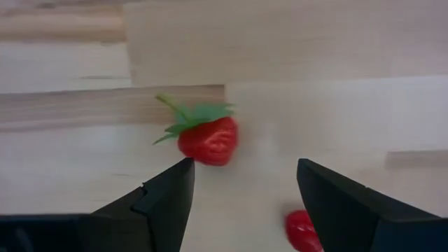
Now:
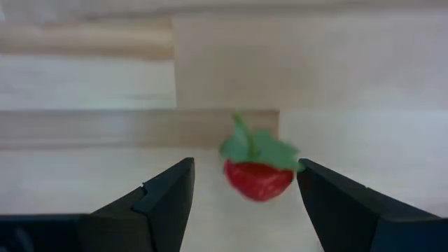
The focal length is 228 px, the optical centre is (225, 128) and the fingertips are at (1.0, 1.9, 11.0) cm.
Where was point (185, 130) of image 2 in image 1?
[141, 107]
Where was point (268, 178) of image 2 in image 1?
[210, 137]
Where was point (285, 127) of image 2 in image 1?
[233, 99]
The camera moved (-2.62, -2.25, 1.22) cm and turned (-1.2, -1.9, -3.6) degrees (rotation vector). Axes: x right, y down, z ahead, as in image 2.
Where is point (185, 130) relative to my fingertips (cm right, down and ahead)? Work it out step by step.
Match in image 1: (141, 107)
Lens distortion: small
Corrected for the turn = (141, 107) rotated by (1.2, 1.9, 3.6) degrees = (151, 97)
Disparity in x = 151 − 185 = -34 px
Pixels from centre = 151 − 225 = -74 px
Depth = (focal length × move right − pixels from centre × move ahead) / disparity = (228 × (-2.62) − (-74) × 1.22) / (-34) = (-597.36 − (-90.28)) / (-34) = -507.08 / (-34) = 14.9 cm
Right of the camera = (x − centre x) × depth / focal length = (185 − 225) × 14.9 / 228 = -2.6 cm
Down from the camera = (y − centre y) × depth / focal length = (130 − 128) × 14.9 / 228 = 0.1 cm
From the fingertips = (right, down, depth) − fingertips = (-2.6, 0.1, 14.9) − (1.0, 1.9, 11.0) = (-3.6, -1.8, 3.9) cm
Between the fingers? no
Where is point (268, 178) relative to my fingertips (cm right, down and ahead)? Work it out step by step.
Match in image 1: (210, 137)
Lens distortion: small
Corrected for the turn = (210, 137) rotated by (1.2, 1.9, 3.6) degrees = (217, 131)
Disparity in x = 217 − 268 = -51 px
Pixels from centre = 217 − 225 = -8 px
Depth = (focal length × move right − pixels from centre × move ahead) / disparity = (228 × (-2.62) − (-8) × 1.22) / (-51) = (-597.36 − (-9.76)) / (-51) = -587.6 / (-51) = 11.5 cm
Right of the camera = (x − centre x) × depth / focal length = (268 − 225) × 11.5 / 228 = 2.2 cm
Down from the camera = (y − centre y) × depth / focal length = (178 − 128) × 11.5 / 228 = 2.5 cm
From the fingertips = (right, down, depth) − fingertips = (2.2, 2.5, 11.5) − (1.0, 1.9, 11.0) = (1.2, 0.6, 0.5) cm
Between the fingers? yes
